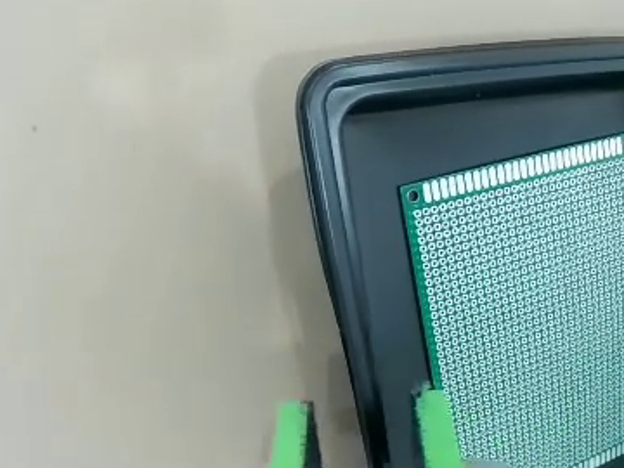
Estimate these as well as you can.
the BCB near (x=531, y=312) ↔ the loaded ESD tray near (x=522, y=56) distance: 83mm.
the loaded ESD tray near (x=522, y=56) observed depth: 132mm.
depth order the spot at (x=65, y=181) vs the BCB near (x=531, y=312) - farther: The BCB near (x=531, y=312).
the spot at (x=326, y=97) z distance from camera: 123mm.
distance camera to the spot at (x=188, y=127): 150mm.
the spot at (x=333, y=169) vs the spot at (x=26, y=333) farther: The spot at (x=26, y=333).
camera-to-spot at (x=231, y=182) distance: 155mm.
